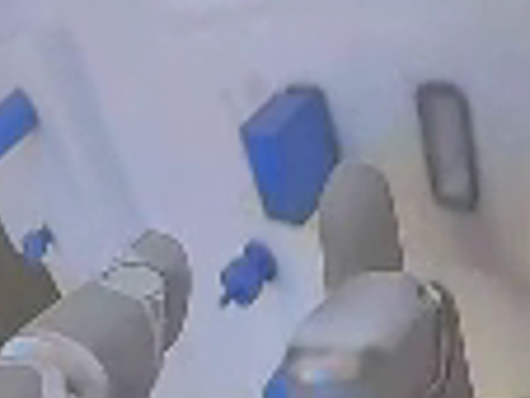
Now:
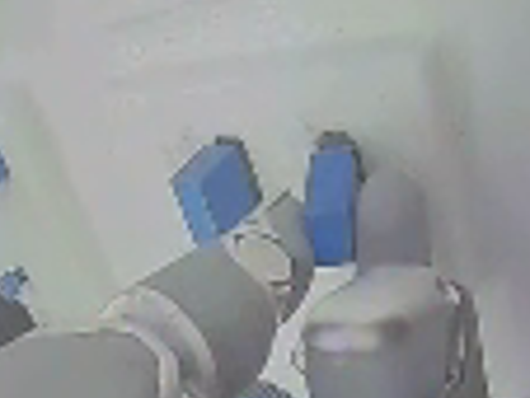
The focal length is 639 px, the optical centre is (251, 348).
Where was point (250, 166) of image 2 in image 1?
[330, 117]
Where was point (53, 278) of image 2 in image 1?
[83, 240]
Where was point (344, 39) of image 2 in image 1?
out of view
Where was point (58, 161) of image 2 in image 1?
[97, 110]
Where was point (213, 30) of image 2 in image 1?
out of view
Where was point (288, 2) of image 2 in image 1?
out of view
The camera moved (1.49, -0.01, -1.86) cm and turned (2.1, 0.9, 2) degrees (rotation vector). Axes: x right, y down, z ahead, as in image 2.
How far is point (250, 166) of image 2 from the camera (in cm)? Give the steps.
Same point in image 1: (330, 117)
Lens distortion: too large to triangulate
Estimated depth ≈ 16.3 cm
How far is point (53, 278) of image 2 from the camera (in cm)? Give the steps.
Same point in image 1: (83, 240)
Lens distortion: too large to triangulate
Estimated depth ≈ 30.2 cm
